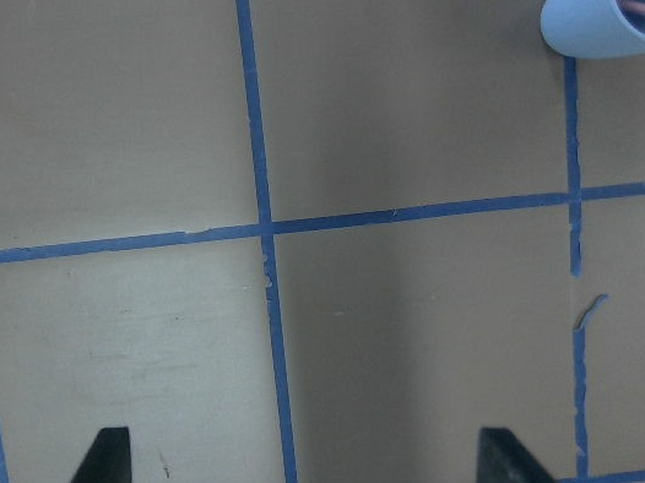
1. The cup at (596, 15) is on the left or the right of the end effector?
Right.
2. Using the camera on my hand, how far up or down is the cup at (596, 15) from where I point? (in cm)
Up: 17.0 cm.
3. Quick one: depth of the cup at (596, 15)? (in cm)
34.2 cm.
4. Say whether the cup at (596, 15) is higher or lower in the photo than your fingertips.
Higher.
